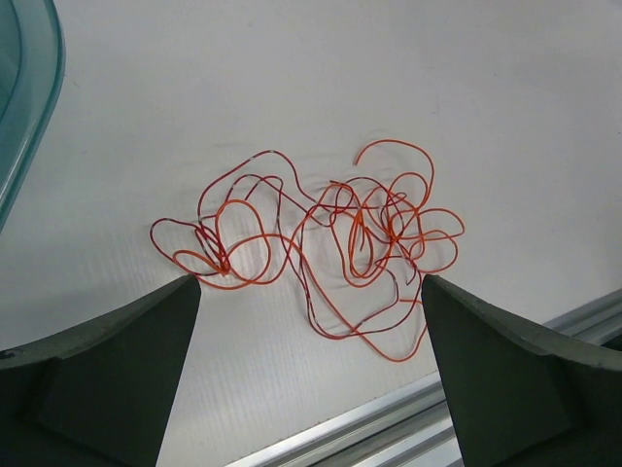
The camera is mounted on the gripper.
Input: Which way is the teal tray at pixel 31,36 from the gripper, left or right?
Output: left
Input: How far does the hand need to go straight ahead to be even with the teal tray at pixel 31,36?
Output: approx. 3.5 in
